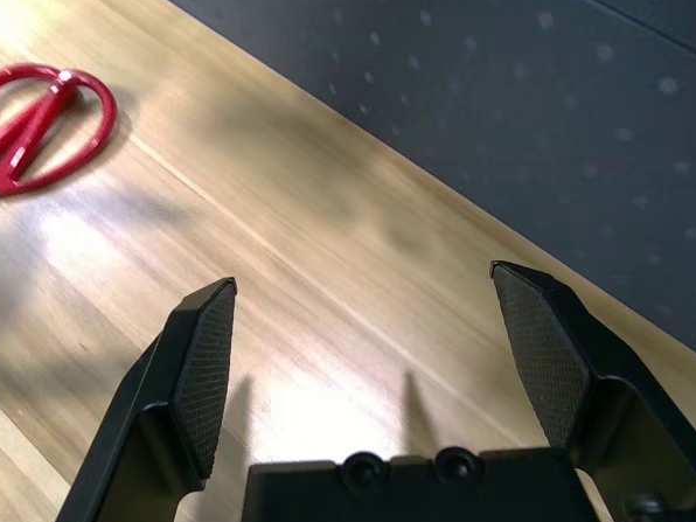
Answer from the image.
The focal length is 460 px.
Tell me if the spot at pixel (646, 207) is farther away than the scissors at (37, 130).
No.
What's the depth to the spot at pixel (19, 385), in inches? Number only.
8.2
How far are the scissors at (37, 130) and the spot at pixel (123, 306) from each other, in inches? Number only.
4.6
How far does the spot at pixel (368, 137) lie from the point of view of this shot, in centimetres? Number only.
27.4
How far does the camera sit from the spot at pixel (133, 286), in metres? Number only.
0.230
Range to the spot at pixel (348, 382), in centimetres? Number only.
22.0
